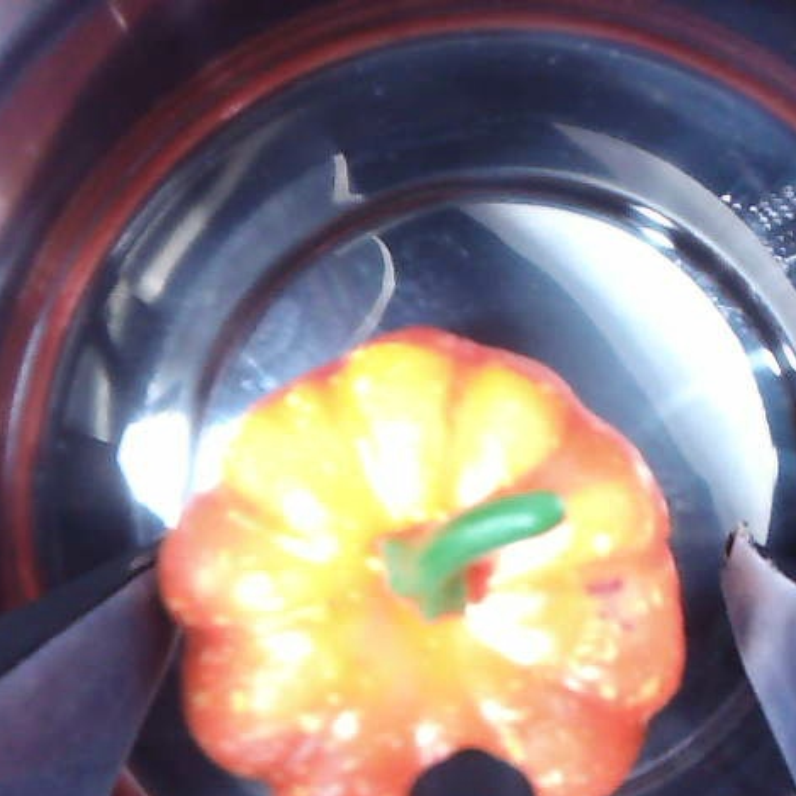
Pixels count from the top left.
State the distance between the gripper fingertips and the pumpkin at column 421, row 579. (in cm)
4.7 centimetres.
